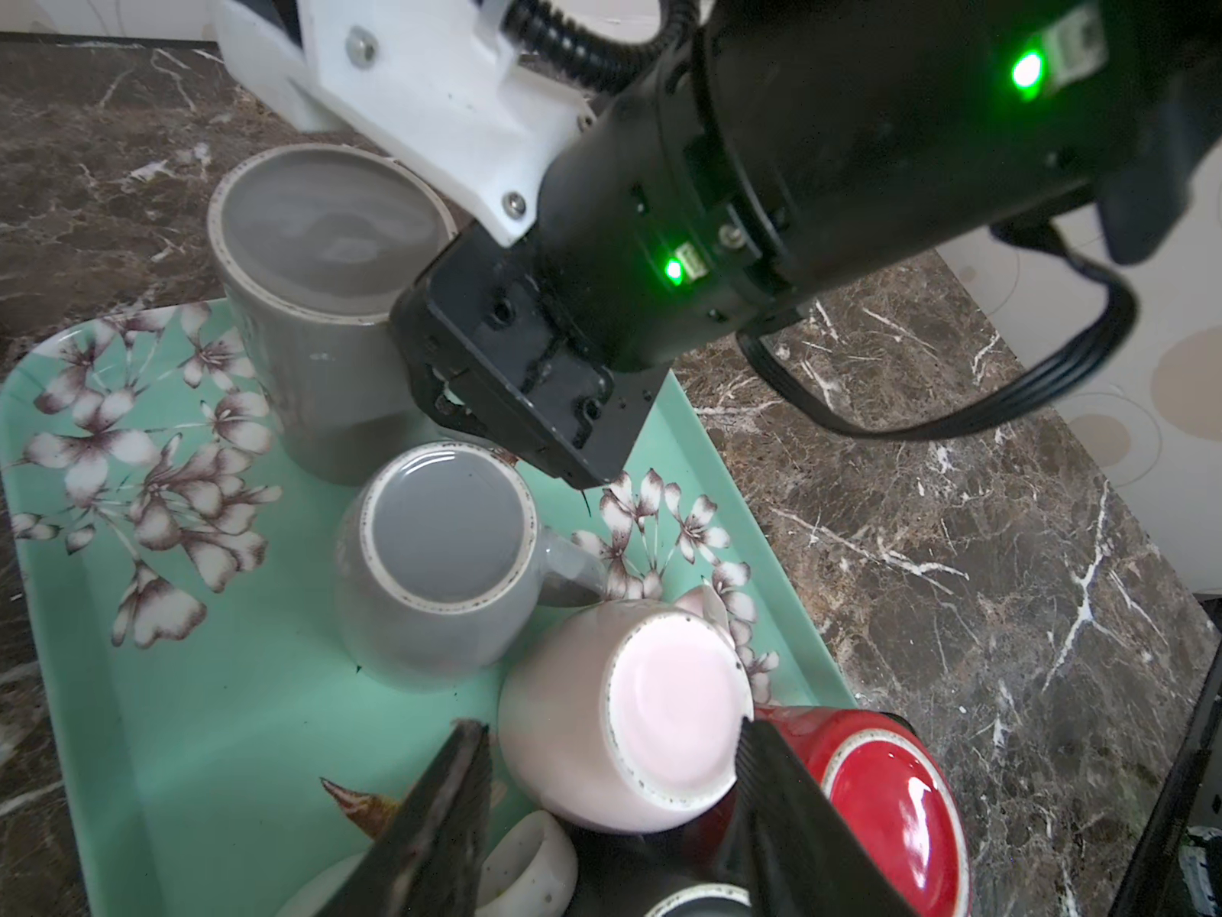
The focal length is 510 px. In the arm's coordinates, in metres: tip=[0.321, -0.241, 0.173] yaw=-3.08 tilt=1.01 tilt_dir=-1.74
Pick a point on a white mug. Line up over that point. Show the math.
White mug: at (628, 698)
Spot straight below the gripper: (488, 752)
Error right in the picture ≈ 0.024 m
Error up in the picture ≈ 0.013 m
Picture right, in the arm's axes = (cos(yaw), sin(yaw)) = (cos(-3.08), sin(-3.08)) = (-0.998, -0.062)
Picture up, in the arm's axes = (-sin(yaw), cos(yaw)) = (0.062, -0.998)
Move = error right · picture right + error up · picture up = 0.024 · (-0.998, -0.062) + 0.013 · (0.062, -0.998) = (-0.023, -0.014) m
Target = tip + move = (0.321, -0.241) + (-0.023, -0.014) = (0.298, -0.255) m
Distance to move = √((-0.023)² + (-0.014)²) = 0.027 m
Lined up before the move (within 0.02 m)? 0.027 ≥ 0.02, so no
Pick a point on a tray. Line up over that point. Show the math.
Tray: at (210, 695)
Spot straight below the gripper: (488, 752)
Error right in the picture ≈ -0.110 m
Error up in the picture ≈ 0.018 m
Picture right, in the arm's axes = (cos(yaw), sin(yaw)) = (cos(-3.08), sin(-3.08)) = (-0.998, -0.062)
Picture up, in the arm's axes = (-sin(yaw), cos(yaw)) = (0.062, -0.998)
Move = error right · picture right + error up · picture up = -0.110 · (-0.998, -0.062) + 0.018 · (0.062, -0.998) = (0.111, -0.011) m
Target = tip + move = (0.321, -0.241) + (0.111, -0.011) = (0.432, -0.252) m
Distance to move = √(0.111² + (-0.011)²) = 0.112 m
Lined up before the move (within 0.02 m)? 0.112 ≥ 0.02, so no
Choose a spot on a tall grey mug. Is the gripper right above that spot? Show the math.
Tall grey mug: at (327, 227)
Spot straight below the gripper: (488, 752)
Error right in the picture ≈ -0.087 m
Error up in the picture ≈ 0.144 m
Picture right, in the arm's axes = (cos(yaw), sin(yaw)) = (cos(-3.08), sin(-3.08)) = (-0.998, -0.062)
Picture up, in the arm's axes = (-sin(yaw), cos(yaw)) = (0.062, -0.998)
Move = error right · picture right + error up · picture up = -0.087 · (-0.998, -0.062) + 0.144 · (0.062, -0.998) = (0.096, -0.138) m
Target = tip + move = (0.321, -0.241) + (0.096, -0.138) = (0.417, -0.379) m
Distance to move = √(0.096² + (-0.138)²) = 0.168 m
Lined up (within 0.02 m)? 0.168 ≥ 0.02, so no
